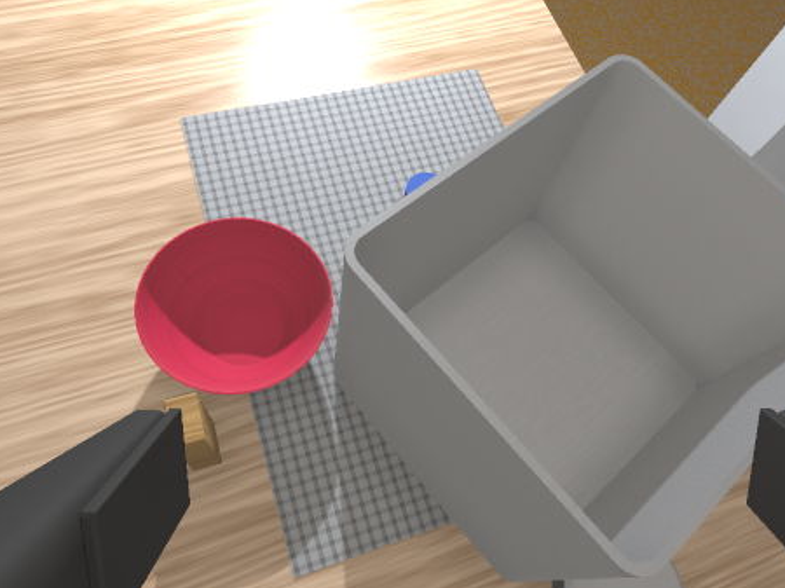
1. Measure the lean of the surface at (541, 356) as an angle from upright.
90°
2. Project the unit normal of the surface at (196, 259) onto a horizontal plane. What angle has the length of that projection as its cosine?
33°
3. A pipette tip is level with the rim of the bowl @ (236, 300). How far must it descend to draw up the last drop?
5 cm
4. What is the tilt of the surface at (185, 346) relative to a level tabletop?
48°
